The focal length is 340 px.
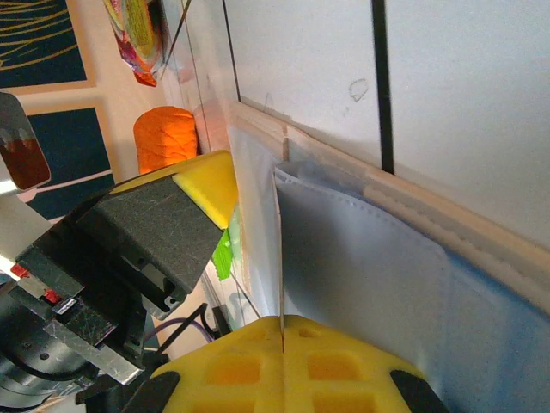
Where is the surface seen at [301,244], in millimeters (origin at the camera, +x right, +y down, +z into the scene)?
(8, 11, 108)

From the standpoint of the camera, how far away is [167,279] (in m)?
0.15

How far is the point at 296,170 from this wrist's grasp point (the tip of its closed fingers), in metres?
0.05

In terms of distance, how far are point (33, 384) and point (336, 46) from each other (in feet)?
0.60

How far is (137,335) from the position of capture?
5.84 inches

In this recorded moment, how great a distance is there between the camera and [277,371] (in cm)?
6.4

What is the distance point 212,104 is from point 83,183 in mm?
468

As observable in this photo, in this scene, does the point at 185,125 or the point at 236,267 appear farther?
the point at 185,125

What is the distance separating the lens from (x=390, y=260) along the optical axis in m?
0.07

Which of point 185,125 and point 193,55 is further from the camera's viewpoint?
point 185,125

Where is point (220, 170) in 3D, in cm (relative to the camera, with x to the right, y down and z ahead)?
(-2.6, -1.9, 16.2)

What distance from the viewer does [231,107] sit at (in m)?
0.16

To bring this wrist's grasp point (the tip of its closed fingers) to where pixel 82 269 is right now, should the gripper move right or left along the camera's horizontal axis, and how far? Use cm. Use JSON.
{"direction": "left", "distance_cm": 7.8}

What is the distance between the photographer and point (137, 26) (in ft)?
0.99

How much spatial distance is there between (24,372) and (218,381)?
127 mm

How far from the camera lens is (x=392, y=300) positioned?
0.07 m

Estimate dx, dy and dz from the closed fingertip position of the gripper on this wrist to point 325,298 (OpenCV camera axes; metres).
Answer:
(0.013, -0.008, 0.009)

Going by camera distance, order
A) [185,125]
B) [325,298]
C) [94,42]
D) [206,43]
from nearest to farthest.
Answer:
[325,298] < [206,43] < [185,125] < [94,42]

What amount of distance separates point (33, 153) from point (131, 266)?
73 mm

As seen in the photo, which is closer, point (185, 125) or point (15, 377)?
point (15, 377)

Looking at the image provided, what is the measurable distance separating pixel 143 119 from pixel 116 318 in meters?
0.19

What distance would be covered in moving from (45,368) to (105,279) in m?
0.05

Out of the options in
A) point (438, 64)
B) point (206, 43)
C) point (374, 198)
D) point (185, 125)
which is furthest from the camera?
point (185, 125)

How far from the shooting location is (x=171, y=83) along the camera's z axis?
0.39 m

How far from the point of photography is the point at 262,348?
7.2cm

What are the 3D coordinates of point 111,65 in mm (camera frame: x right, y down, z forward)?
(-268, -237, 552)

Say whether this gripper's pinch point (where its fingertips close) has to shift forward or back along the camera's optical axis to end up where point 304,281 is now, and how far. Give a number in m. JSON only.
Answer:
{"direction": "forward", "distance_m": 0.019}
